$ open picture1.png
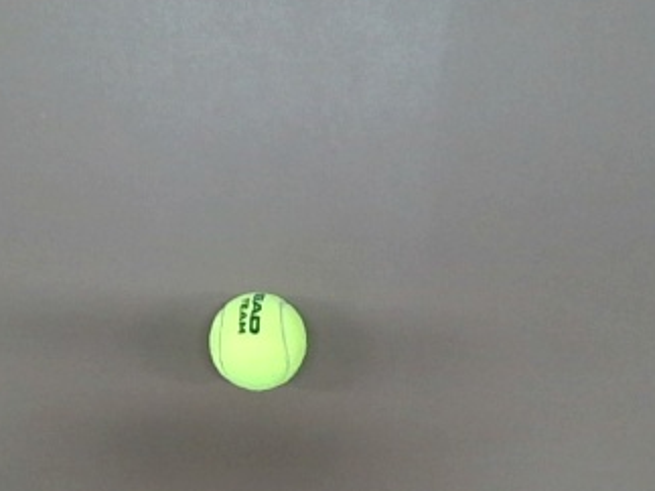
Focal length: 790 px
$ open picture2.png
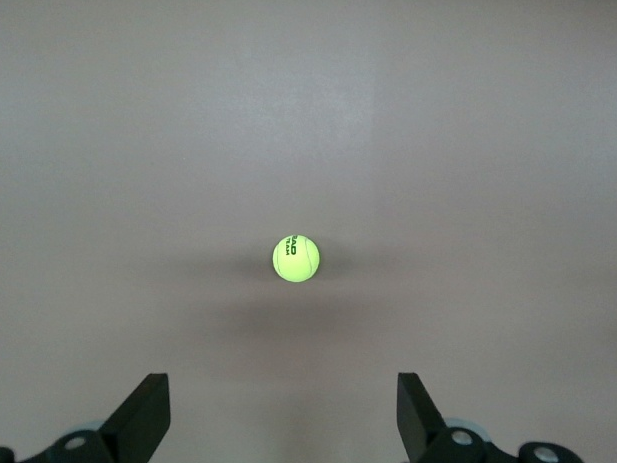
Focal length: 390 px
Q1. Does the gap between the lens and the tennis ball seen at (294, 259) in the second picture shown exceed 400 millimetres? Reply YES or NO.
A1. YES

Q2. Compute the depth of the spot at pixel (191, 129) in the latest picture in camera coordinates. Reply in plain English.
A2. Measured from the camera, the spot at pixel (191, 129) in the latest picture is 549 millimetres away.

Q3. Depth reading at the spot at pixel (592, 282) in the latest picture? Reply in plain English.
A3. The estimated depth of the spot at pixel (592, 282) in the latest picture from the camera is 600 millimetres.

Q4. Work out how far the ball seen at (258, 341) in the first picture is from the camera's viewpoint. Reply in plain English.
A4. Seen from the camera, the ball seen at (258, 341) in the first picture lies at a depth of 492 millimetres.

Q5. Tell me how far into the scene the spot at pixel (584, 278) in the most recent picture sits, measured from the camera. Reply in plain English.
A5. The spot at pixel (584, 278) in the most recent picture sits 599 millimetres from the camera.

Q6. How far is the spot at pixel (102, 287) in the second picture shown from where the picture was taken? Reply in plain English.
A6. In camera coordinates, the spot at pixel (102, 287) in the second picture shown has a depth of 581 millimetres.

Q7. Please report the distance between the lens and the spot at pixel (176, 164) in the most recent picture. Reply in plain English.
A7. The distance between the lens and the spot at pixel (176, 164) in the most recent picture is 556 millimetres.

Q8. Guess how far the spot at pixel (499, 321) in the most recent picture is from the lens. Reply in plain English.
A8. The spot at pixel (499, 321) in the most recent picture has a depth from the camera of 605 millimetres.

